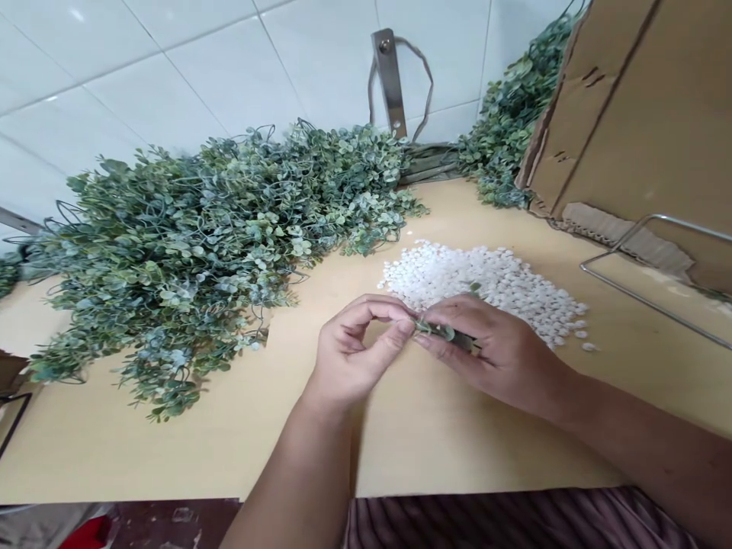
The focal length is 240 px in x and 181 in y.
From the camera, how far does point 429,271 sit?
314 mm

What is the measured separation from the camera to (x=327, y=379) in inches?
6.65

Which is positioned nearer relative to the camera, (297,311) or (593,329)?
(593,329)

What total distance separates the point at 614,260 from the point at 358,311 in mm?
313

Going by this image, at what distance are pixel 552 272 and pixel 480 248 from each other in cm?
8.8

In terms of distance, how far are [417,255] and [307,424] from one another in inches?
10.96

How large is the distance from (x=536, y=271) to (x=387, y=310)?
220 millimetres

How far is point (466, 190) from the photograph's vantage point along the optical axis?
1.442 feet

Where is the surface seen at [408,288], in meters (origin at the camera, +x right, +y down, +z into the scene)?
(0.054, 0.024, 0.307)

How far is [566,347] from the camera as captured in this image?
22.8cm

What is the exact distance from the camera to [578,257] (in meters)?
0.290

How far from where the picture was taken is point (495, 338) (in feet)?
0.496

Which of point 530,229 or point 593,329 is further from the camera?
point 530,229

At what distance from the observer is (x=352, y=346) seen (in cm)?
17.4

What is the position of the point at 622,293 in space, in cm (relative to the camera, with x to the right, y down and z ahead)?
(26.4, 2.6, 24.9)

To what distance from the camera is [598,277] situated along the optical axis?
0.267 m

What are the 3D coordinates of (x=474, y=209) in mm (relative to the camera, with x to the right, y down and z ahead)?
(178, -142, 399)

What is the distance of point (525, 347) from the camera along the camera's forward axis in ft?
0.483

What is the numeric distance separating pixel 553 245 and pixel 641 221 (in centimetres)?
8.2

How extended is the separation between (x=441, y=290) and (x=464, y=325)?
0.428 feet
